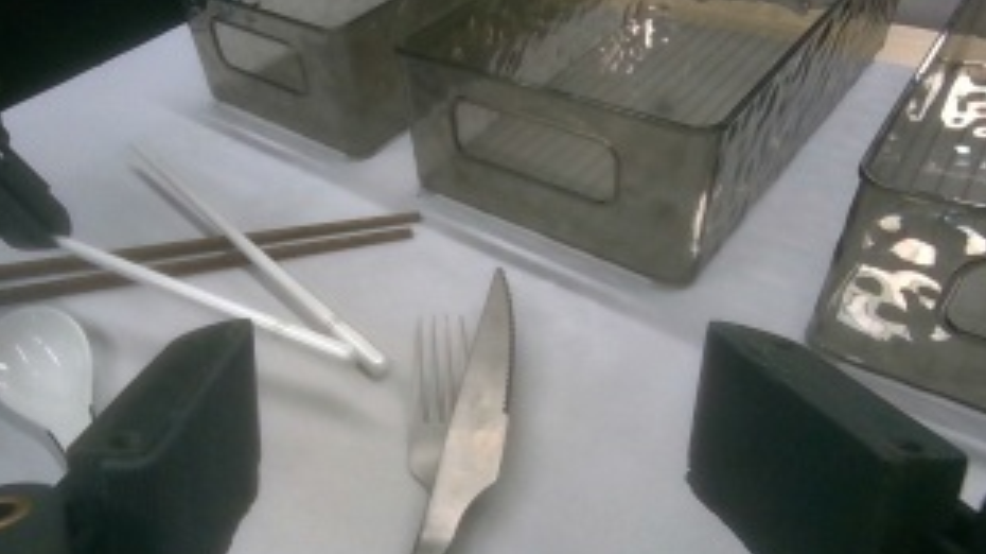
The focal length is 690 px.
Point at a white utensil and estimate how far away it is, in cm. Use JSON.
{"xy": [36, 361], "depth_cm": 29.3}
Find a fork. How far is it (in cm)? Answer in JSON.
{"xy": [440, 332], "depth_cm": 29.2}
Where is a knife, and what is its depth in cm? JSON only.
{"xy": [475, 434], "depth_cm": 23.3}
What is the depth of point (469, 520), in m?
0.230
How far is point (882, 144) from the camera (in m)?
0.217
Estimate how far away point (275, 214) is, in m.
0.369
